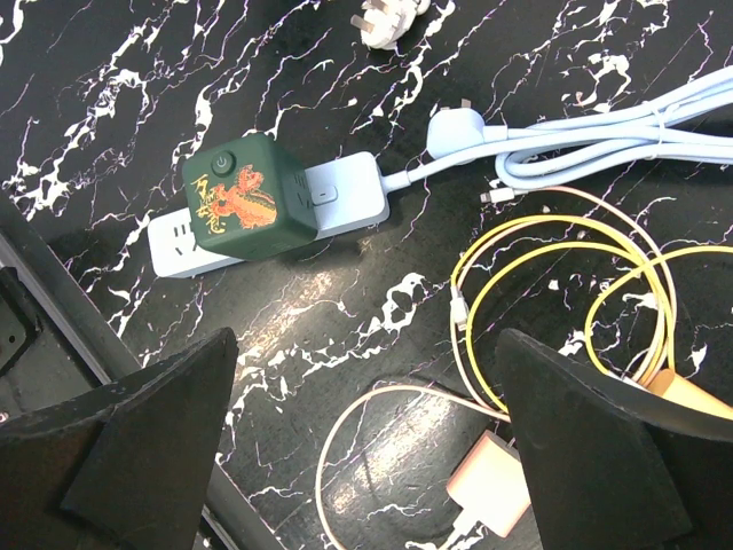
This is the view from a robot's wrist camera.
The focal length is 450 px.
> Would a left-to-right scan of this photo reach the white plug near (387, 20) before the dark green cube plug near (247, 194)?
no
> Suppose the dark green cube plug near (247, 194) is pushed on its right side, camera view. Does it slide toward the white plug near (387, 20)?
no
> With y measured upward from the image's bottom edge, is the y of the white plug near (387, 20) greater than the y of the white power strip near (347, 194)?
yes
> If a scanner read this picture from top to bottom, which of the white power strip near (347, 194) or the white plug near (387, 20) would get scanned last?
the white power strip
